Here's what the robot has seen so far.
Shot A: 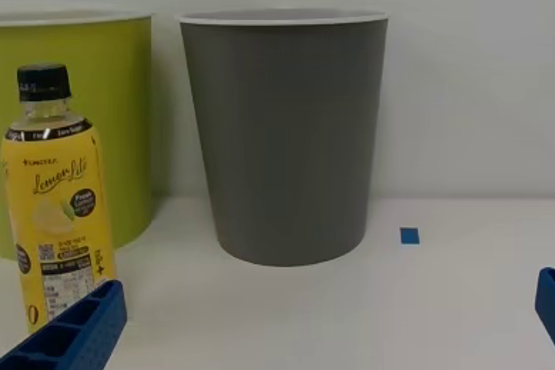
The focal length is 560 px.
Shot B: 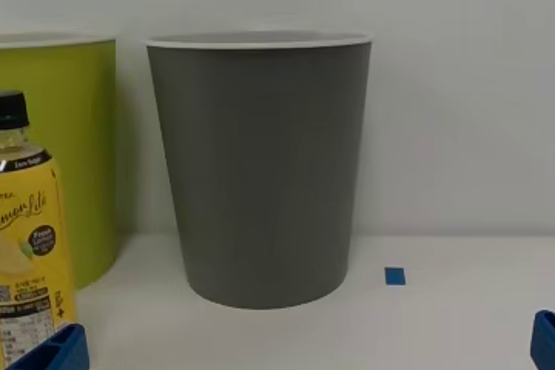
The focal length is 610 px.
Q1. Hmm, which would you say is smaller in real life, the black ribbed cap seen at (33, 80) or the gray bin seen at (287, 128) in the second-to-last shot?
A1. black ribbed cap

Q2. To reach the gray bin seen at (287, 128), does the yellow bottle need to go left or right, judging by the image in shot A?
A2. right

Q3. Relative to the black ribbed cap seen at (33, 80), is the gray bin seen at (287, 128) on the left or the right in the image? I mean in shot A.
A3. right

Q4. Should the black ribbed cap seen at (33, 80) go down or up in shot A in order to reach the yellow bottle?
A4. down

